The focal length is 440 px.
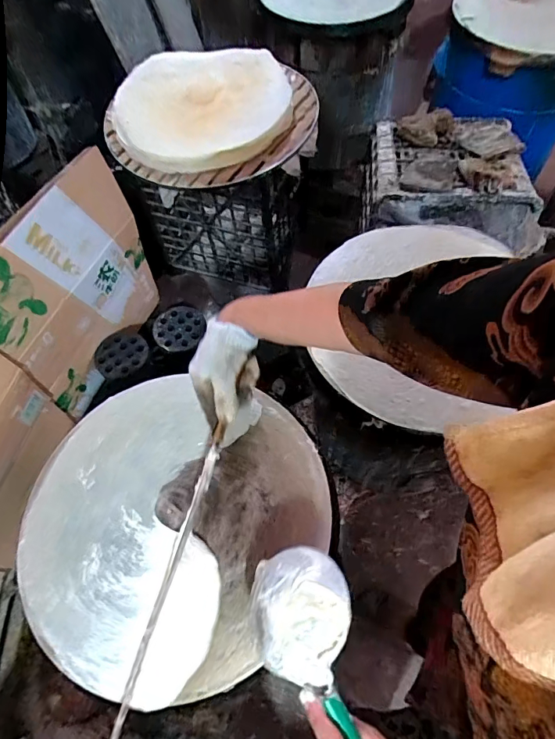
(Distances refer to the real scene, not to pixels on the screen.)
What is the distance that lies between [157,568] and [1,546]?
35.5 cm

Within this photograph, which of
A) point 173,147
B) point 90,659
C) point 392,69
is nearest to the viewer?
point 90,659

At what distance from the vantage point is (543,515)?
0.698ft

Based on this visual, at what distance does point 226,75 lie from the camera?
907 mm

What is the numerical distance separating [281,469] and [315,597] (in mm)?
186

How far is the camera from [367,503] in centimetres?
125.7

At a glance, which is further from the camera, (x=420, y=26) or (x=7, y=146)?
(x=7, y=146)

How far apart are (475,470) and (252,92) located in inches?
35.40

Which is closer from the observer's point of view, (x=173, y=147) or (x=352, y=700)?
(x=173, y=147)

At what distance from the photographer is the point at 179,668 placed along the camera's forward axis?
450 millimetres

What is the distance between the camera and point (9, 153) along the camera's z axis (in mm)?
1381

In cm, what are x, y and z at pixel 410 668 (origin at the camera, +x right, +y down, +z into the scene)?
(32.9, 73.9, 107.8)

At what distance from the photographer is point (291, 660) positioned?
0.374m

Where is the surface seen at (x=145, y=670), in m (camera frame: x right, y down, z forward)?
(-0.136, 0.309, 0.448)

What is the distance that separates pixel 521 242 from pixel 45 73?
1.641 metres

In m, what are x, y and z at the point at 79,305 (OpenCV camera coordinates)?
(-0.325, -0.106, 0.717)

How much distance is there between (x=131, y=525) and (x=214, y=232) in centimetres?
78.5

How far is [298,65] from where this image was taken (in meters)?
1.024

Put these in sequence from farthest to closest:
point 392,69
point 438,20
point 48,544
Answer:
point 438,20 > point 392,69 > point 48,544

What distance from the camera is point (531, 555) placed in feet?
0.644

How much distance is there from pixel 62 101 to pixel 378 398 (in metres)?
1.687

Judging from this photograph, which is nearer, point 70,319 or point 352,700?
point 70,319

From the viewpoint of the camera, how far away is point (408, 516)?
125.3cm
